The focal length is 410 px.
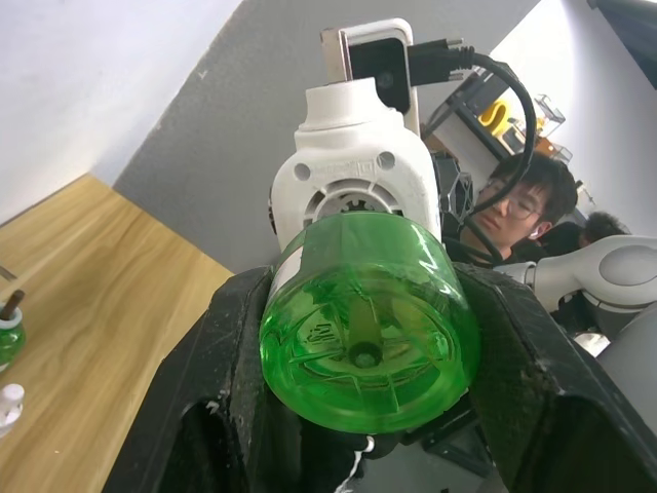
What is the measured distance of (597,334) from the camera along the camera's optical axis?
0.291 meters

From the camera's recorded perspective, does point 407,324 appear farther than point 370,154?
No

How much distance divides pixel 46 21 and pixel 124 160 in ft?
1.702

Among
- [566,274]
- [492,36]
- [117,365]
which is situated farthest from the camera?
[492,36]

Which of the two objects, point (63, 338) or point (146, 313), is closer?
point (63, 338)

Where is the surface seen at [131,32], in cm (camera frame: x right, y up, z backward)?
(-16.3, 17.6, -34.3)

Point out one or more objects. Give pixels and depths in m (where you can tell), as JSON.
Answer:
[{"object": "heater", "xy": [353, 175], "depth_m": 0.123}, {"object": "person", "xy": [519, 204]}]

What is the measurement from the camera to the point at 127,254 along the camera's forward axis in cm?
50.1

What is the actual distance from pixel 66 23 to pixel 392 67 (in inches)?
7.93

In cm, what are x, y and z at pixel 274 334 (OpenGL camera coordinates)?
(-1.0, -1.8, -7.8)

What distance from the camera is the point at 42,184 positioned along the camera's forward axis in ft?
1.401

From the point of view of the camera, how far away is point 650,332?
24.4cm

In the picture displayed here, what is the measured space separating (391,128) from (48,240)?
437 mm

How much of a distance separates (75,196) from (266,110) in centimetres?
35.5

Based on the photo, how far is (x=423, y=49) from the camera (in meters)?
0.196

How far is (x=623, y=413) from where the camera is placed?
0.181 feet

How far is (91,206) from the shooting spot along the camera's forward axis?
0.515m

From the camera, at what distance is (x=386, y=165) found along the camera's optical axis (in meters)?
0.122
